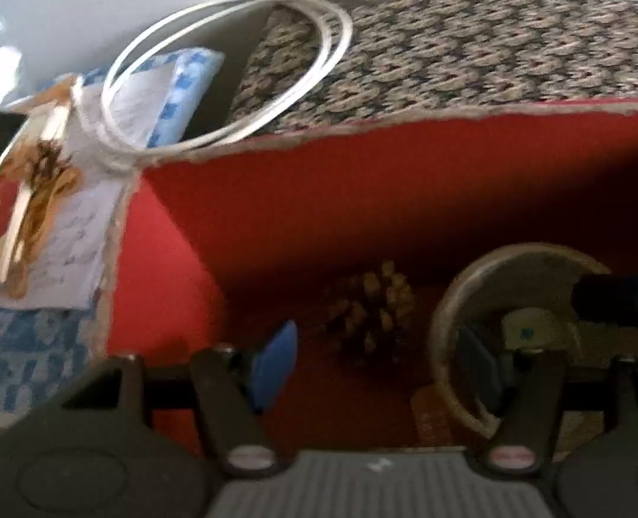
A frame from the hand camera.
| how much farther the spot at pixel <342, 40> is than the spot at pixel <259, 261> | 14 centimetres |
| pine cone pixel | <370, 307> |
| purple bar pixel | not in the image |
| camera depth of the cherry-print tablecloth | cherry-print tablecloth not found |
